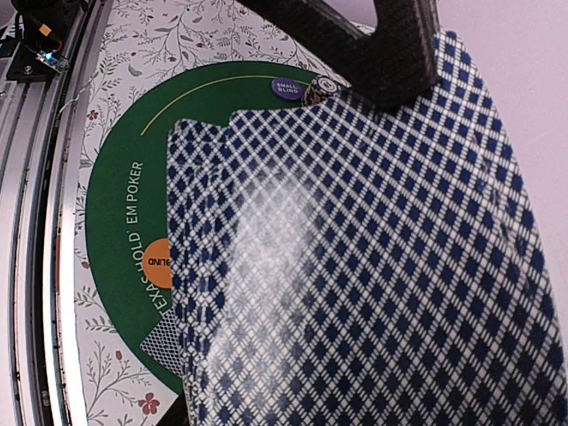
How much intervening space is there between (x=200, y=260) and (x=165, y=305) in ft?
0.809

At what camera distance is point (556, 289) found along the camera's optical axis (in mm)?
470

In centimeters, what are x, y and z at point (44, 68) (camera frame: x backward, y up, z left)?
(-33.4, 18.3, 30.9)

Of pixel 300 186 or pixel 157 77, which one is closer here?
pixel 300 186

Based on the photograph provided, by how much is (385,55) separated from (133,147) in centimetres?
33.8

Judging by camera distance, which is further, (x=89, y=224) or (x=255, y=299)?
(x=89, y=224)

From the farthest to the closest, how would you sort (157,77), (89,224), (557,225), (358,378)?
(557,225)
(157,77)
(89,224)
(358,378)

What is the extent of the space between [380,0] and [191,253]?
6.4 centimetres

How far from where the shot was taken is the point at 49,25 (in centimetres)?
33.2

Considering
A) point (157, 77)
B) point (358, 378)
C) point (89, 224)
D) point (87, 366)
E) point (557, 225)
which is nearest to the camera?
point (358, 378)

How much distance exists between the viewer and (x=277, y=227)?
6.6 cm

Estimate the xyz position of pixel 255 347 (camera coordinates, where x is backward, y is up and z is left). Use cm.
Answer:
(-5.9, -2.5, 0.5)

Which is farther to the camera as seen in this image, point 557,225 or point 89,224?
point 557,225

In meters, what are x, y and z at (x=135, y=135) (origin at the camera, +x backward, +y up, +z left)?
(-0.350, 0.086, 0.166)

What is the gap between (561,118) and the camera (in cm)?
44.4

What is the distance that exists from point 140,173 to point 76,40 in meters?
0.277

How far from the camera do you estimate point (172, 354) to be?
263 millimetres

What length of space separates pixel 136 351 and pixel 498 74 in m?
0.751

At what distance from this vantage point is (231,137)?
0.075 meters

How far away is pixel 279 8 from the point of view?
68mm

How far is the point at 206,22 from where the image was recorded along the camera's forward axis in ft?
1.603

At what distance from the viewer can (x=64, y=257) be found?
0.904 feet

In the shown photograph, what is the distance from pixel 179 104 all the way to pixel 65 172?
0.523 ft
